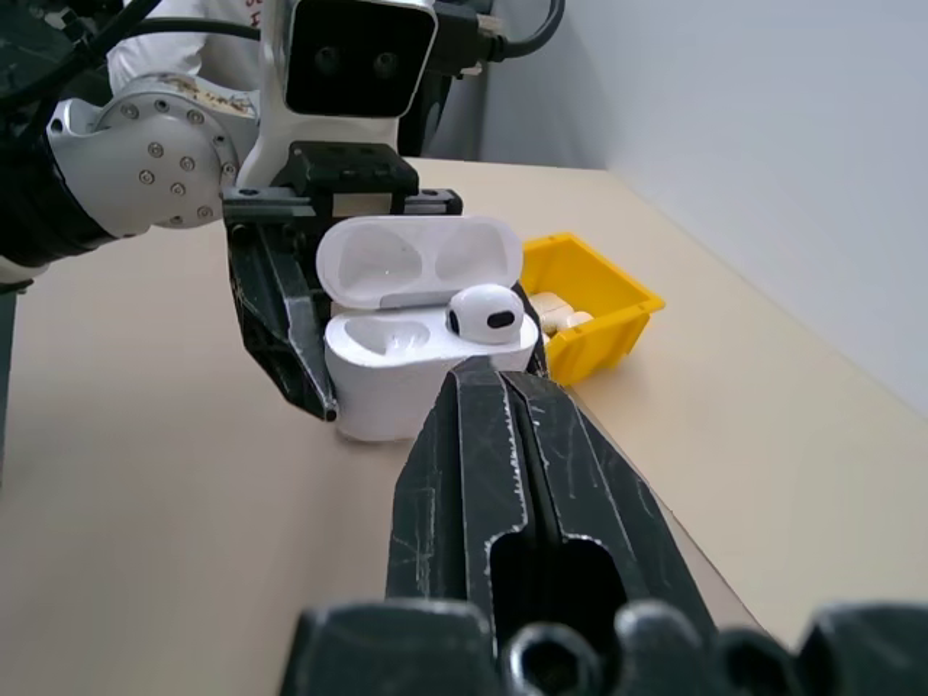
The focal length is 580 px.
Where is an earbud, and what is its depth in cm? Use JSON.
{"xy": [485, 312], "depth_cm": 13.9}
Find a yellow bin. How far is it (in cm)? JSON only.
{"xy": [561, 267], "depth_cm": 55.2}
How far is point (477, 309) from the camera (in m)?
0.138
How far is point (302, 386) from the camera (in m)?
0.141
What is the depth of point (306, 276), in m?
0.165
